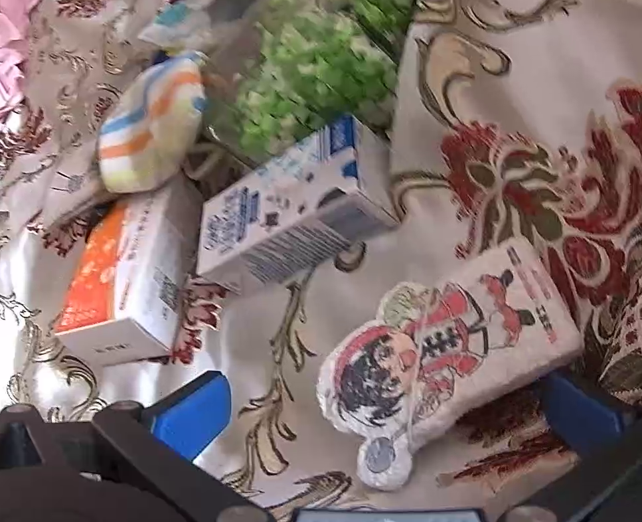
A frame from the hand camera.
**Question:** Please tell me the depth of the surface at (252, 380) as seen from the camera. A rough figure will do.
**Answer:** ~252 millimetres

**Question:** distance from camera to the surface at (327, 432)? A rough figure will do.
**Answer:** ~208 millimetres

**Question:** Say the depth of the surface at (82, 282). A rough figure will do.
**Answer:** ~312 millimetres

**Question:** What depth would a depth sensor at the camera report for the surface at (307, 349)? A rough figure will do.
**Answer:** ~228 millimetres

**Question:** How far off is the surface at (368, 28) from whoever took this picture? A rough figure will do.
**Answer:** ~251 millimetres

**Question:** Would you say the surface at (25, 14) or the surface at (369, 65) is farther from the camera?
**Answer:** The surface at (25, 14)

